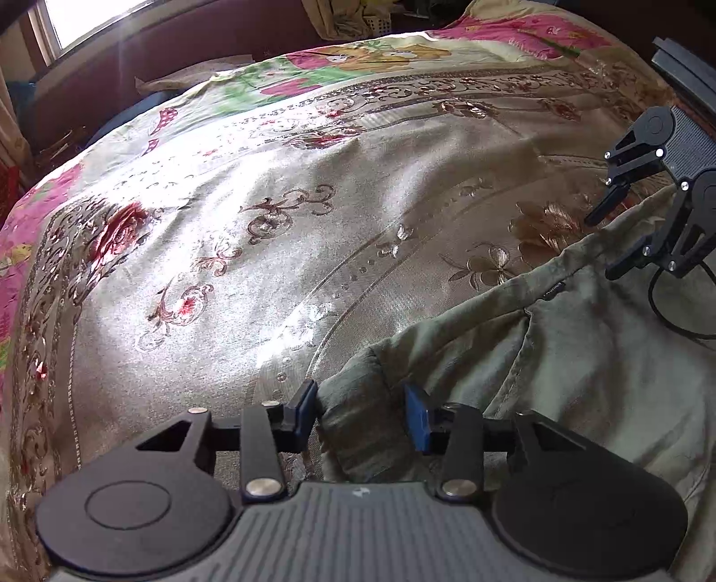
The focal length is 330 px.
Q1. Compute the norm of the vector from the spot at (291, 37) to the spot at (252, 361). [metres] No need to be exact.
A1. ~1.83 metres

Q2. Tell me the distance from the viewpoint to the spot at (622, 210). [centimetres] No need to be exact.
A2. ~27 centimetres

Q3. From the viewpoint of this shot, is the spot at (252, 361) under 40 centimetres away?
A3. yep

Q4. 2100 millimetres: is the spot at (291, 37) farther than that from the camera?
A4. nope

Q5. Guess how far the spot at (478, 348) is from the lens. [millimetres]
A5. ~181 millimetres

